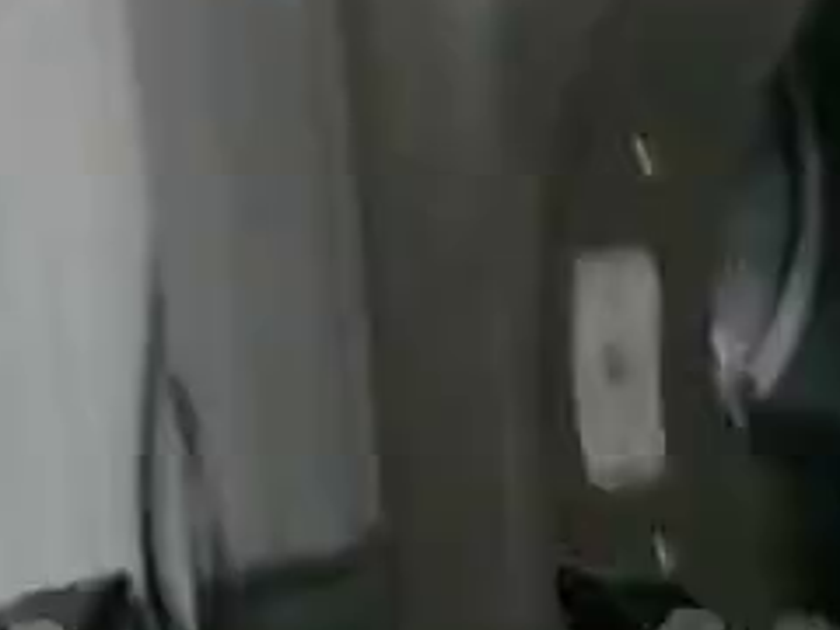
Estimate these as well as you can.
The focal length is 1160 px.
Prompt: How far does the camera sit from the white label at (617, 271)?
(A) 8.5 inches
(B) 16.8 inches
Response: B

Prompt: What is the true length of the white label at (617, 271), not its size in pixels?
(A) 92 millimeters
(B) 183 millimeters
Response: A

